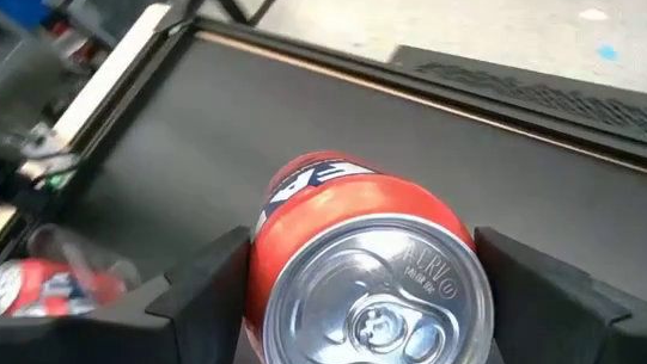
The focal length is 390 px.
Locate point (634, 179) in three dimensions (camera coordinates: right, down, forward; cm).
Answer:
(24.8, -0.2, 30.3)

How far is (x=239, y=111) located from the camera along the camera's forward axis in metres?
0.529

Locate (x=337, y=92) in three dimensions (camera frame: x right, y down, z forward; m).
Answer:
(0.018, -0.109, 0.468)

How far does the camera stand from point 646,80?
3.594 ft

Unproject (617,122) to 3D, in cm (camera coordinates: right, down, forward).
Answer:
(24.5, -5.0, 31.6)

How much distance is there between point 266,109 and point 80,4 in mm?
2120

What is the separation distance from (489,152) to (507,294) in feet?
0.988

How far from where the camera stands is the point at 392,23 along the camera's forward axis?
1.605 m

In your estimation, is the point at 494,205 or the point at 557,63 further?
the point at 557,63

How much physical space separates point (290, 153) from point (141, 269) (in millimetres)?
237

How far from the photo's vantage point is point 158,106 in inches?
24.20

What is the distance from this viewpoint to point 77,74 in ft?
8.336

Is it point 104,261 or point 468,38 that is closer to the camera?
point 104,261

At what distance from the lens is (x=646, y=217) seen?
29.0 centimetres

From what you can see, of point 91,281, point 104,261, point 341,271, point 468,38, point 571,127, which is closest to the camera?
point 341,271

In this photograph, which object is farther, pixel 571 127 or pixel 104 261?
pixel 104 261

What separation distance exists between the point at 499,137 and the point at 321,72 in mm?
236

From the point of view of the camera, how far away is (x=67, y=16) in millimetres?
2018

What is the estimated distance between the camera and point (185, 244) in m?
0.473

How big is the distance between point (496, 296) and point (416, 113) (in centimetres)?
33.8

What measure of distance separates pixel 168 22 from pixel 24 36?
93.83 inches

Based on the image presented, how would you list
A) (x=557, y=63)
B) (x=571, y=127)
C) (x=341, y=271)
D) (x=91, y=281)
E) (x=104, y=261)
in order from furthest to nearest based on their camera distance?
(x=557, y=63), (x=104, y=261), (x=91, y=281), (x=571, y=127), (x=341, y=271)

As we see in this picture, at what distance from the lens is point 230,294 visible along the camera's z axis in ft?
0.286
